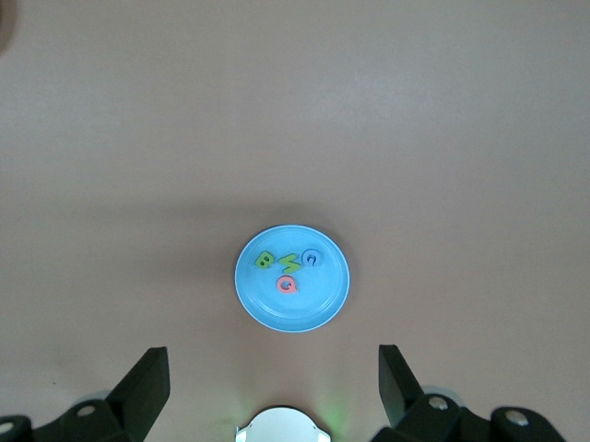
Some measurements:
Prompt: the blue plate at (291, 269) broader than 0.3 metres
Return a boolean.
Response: false

